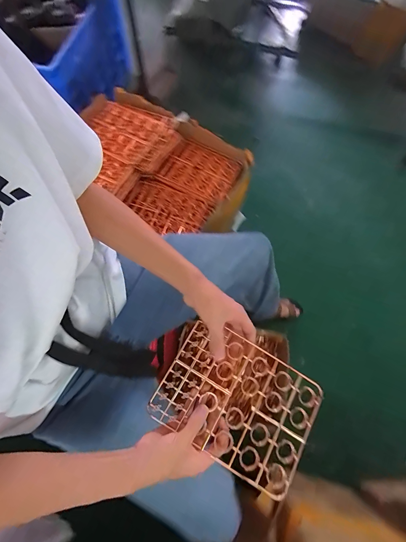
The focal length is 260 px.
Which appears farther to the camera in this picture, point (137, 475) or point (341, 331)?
point (341, 331)

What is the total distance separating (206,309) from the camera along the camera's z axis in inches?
15.17

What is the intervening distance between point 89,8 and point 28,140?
4.305 feet

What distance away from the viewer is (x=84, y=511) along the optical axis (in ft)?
2.78

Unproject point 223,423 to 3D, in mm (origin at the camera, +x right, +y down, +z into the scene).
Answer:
(30, 225, 380)

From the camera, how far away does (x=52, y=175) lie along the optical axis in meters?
0.27

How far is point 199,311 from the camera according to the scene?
392mm

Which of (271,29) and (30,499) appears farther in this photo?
(271,29)

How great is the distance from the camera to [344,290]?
4.075 ft

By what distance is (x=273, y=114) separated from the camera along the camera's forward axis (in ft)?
4.64

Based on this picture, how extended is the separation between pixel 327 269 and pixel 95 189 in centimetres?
116.0

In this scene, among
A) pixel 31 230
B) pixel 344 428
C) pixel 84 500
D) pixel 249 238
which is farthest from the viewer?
pixel 344 428

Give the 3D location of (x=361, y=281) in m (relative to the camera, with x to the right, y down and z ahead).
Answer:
(0.748, 0.051, 1.221)

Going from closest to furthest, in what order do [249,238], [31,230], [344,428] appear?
1. [31,230]
2. [249,238]
3. [344,428]

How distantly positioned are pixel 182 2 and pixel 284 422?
1.99 m

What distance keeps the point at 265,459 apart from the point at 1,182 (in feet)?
1.56

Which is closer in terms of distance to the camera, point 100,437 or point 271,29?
point 100,437

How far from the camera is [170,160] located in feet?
2.61

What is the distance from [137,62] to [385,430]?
6.376ft

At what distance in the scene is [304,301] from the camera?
1.28m

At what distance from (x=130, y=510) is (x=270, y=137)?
5.719ft

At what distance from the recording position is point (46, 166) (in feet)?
0.87

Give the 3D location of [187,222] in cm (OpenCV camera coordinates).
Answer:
(-4.5, -14.1, 75.5)
